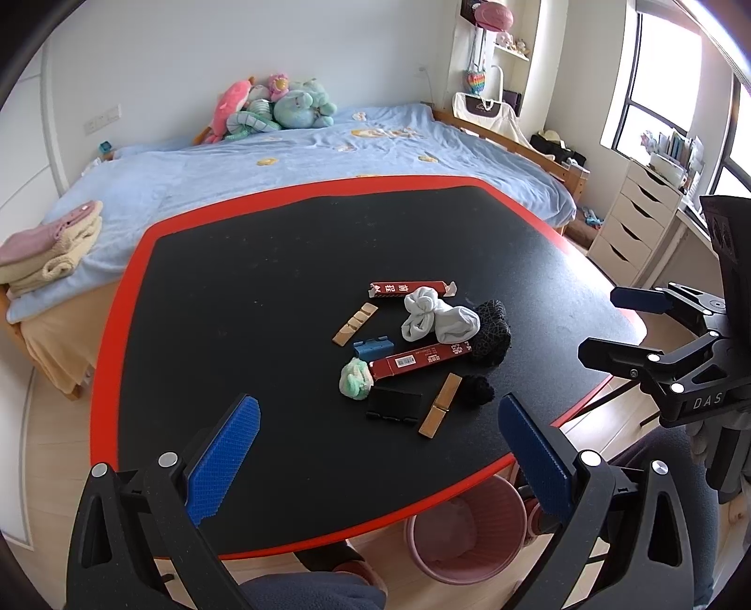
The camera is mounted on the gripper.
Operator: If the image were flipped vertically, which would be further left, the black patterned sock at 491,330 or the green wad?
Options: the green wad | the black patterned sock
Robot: the green wad
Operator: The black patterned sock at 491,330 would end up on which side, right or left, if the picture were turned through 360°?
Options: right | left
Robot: right
